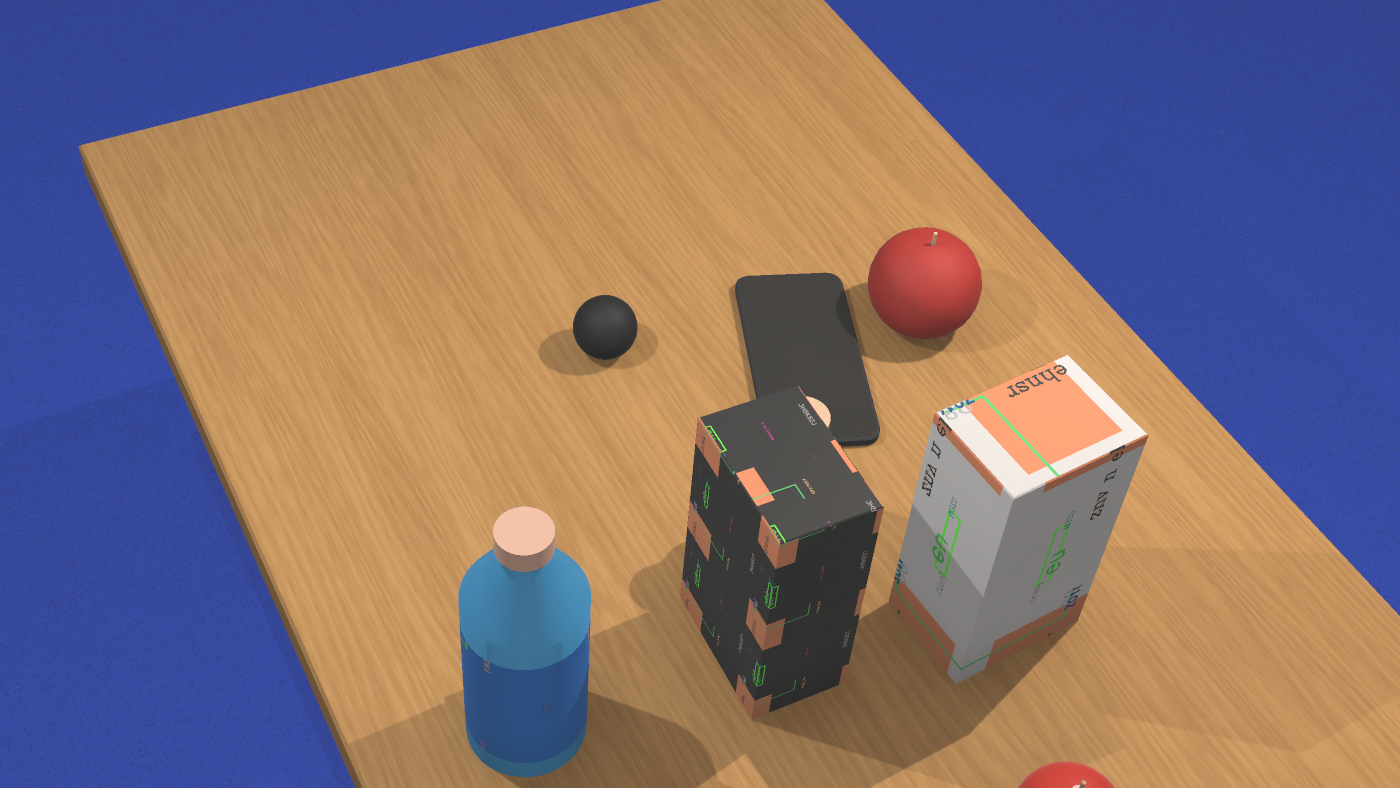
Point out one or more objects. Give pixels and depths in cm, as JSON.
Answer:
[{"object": "ball", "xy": [605, 327], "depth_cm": 114.1}, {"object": "bottle", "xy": [525, 648], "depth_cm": 86.7}]

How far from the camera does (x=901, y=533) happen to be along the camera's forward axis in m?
1.088

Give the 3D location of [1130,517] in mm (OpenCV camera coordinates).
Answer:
(271, 78, 1109)

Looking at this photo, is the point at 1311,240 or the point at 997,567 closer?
the point at 997,567

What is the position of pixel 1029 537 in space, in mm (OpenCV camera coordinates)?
(175, 76, 933)

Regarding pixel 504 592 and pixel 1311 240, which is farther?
pixel 1311 240

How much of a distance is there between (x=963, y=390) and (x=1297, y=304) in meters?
1.591

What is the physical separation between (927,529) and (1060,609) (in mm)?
107

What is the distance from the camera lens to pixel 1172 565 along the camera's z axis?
1085 mm

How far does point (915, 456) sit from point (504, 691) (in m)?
0.353

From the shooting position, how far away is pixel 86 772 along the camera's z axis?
6.385ft

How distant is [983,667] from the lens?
1020 millimetres

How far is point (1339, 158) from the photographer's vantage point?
2838mm

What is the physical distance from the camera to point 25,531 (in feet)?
7.098

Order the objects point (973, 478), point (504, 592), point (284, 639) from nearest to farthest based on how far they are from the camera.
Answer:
point (504, 592), point (973, 478), point (284, 639)

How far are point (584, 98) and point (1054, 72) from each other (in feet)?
5.752

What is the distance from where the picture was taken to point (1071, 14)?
10.049 ft

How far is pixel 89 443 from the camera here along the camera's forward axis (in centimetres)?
226.5
